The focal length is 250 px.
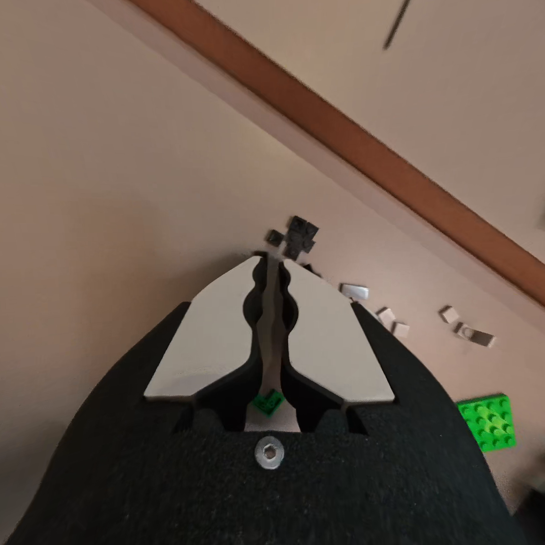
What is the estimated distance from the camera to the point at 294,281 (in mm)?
106

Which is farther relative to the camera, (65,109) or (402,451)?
(65,109)

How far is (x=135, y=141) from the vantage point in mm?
149

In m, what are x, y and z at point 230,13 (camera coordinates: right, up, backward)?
(-0.019, 0.120, -0.119)

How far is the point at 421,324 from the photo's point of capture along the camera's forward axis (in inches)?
6.07

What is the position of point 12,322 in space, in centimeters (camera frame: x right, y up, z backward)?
(-15.5, -3.0, -14.9)

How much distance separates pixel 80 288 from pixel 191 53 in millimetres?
153

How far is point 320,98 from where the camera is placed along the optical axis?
4.82 inches

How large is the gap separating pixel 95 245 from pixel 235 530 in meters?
0.159

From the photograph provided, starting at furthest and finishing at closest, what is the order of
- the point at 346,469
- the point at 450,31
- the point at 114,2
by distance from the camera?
1. the point at 114,2
2. the point at 450,31
3. the point at 346,469

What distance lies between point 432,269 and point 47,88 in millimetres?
251

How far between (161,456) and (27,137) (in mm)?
194

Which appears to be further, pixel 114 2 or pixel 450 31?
pixel 114 2

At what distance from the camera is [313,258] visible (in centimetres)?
15.3

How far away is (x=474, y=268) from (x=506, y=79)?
0.097 m

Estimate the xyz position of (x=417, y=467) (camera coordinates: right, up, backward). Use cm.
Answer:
(2.8, -3.7, -4.7)

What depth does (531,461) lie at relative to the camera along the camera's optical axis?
6.17 inches

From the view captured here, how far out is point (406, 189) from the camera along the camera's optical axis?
14.1 centimetres

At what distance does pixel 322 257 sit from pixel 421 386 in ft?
0.317

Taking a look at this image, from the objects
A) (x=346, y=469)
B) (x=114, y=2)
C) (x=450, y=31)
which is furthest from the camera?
(x=114, y=2)

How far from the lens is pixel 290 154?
15.1 cm

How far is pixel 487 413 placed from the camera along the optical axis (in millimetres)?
152

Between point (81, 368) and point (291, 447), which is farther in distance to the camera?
point (81, 368)
